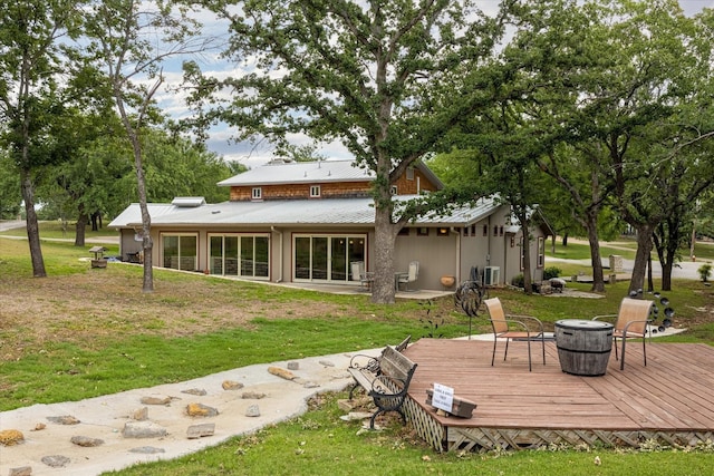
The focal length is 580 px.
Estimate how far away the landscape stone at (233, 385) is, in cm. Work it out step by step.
Edge pixels: (221, 385), (243, 385)
True size ≈ 32.6 cm
Size in the image = 243 - 221 = 22 px
Distance = focal length · true size / size in the image = 580 · 32.6 / 22 = 859.5 cm
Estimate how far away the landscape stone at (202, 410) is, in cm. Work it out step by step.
Edge pixels: (185, 411), (218, 411)
True size ≈ 40.5 cm
Size in the image = 218 - 185 = 33 px
Distance = focal length · true size / size in the image = 580 · 40.5 / 33 = 711.8 cm
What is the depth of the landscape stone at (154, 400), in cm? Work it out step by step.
Edge pixels: (140, 400), (171, 400)
True size ≈ 40.7 cm
Size in the image = 171 - 140 = 31 px
Distance = focal length · true size / size in the image = 580 · 40.7 / 31 = 761.5 cm
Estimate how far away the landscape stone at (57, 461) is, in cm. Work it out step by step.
Edge pixels: (41, 461), (70, 461)
True size ≈ 27.5 cm
Size in the image = 70 - 41 = 29 px
Distance = focal length · true size / size in the image = 580 · 27.5 / 29 = 550.0 cm
